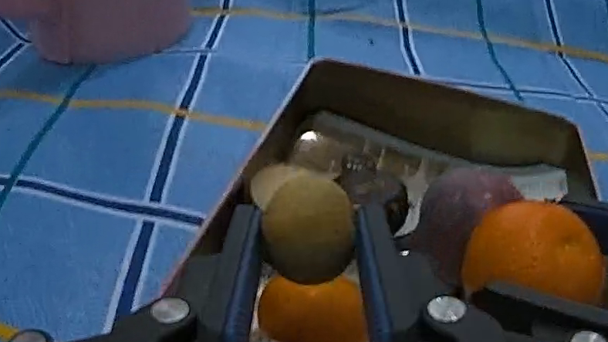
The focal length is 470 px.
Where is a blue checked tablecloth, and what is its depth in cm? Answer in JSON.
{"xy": [51, 146], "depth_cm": 23.1}
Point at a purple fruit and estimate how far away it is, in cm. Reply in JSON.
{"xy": [464, 204], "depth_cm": 16.8}
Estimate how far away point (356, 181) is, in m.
0.204
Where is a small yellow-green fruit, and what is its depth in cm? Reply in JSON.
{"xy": [308, 236], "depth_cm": 10.7}
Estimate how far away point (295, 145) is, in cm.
25.3
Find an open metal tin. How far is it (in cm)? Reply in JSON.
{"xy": [445, 107], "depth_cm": 24.5}
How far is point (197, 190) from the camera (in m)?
0.218
